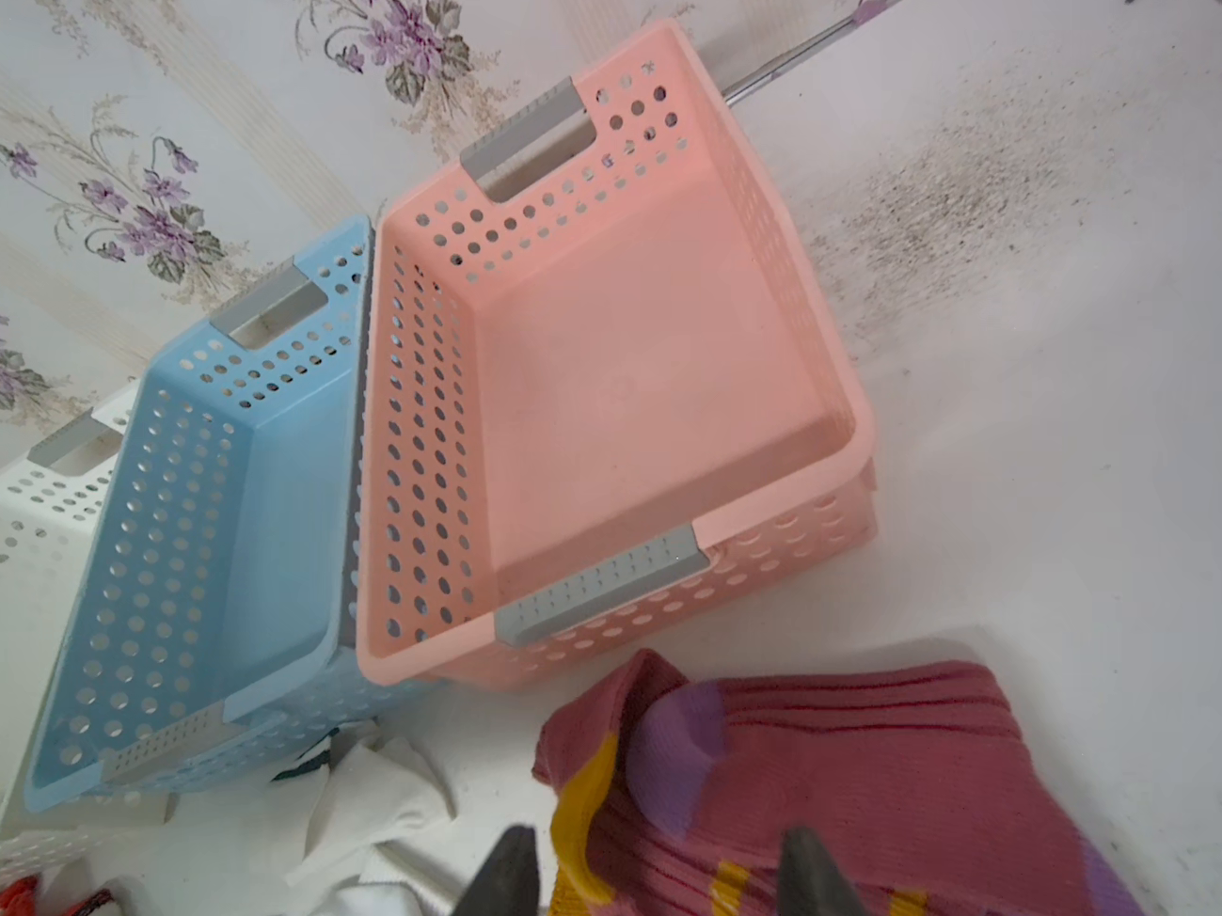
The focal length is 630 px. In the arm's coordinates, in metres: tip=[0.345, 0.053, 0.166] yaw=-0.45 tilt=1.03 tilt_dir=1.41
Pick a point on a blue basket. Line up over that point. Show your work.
Blue basket: pixel (204, 674)
Spot straight below the gripper: (846, 869)
Error right in the image ≈ -0.386 m
Error up in the image ≈ 0.099 m
Image right, in the arm's axes = (cos(yaw), sin(yaw)) = (cos(-0.45), sin(-0.45)) = (0.900, -0.435)
Image up, in the arm's axes = (-sin(yaw), cos(yaw)) = (0.435, 0.900)
Move = error right * image right + error up * image up = -0.386 * (0.900, -0.435) + 0.099 * (0.435, 0.900) = (-0.304, 0.257) m
New position = tip + move = (0.345, 0.053) + (-0.304, 0.257) = (0.041, 0.310) m
Distance to move = sqrt((-0.304)^2 + 0.257^2) = 0.398 m
Lined up to begin with (within 0.02 m)? 0.398 >= 0.02, so no
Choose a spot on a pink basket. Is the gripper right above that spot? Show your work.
Pink basket: pixel (618, 416)
Spot straight below the gripper: (846, 869)
Error right in the image ≈ -0.093 m
Error up in the image ≈ 0.205 m
Image right, in the arm's axes = (cos(yaw), sin(yaw)) = (cos(-0.45), sin(-0.45)) = (0.900, -0.435)
Image up, in the arm's axes = (-sin(yaw), cos(yaw)) = (0.435, 0.900)
Move = error right * image right + error up * image up = -0.093 * (0.900, -0.435) + 0.205 * (0.435, 0.900) = (0.005, 0.225) m
New position = tip + move = (0.345, 0.053) + (0.005, 0.225) = (0.350, 0.278) m
Distance to move = sqrt(0.005^2 + 0.225^2) = 0.225 m
Lined up (within 0.02 m)? 0.225 >= 0.02, so no
